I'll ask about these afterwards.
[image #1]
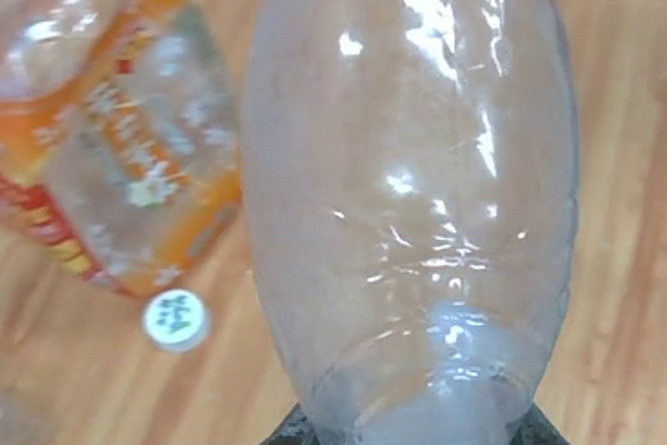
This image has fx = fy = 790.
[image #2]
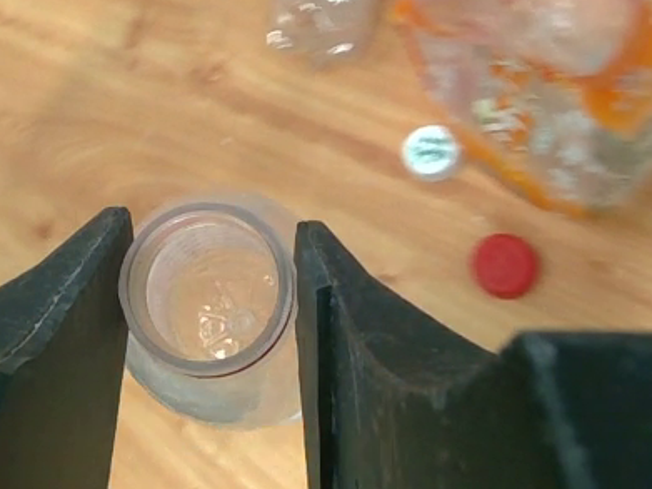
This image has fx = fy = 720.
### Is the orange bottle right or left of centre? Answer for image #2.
right

